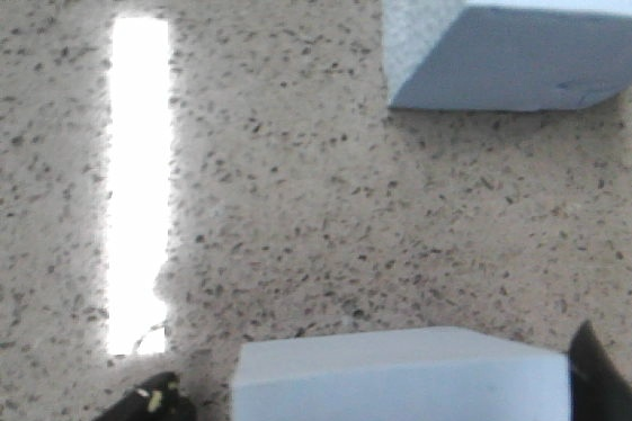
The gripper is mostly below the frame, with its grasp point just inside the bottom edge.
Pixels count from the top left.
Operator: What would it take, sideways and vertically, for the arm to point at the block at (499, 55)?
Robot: Translate 1.1 inches to the right and 2.7 inches up.
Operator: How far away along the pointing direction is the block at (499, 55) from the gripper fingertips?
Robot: About 1.2 inches, forward only.
